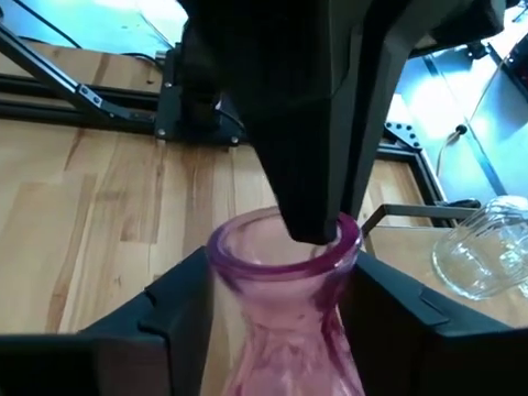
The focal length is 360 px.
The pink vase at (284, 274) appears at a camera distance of four inches.
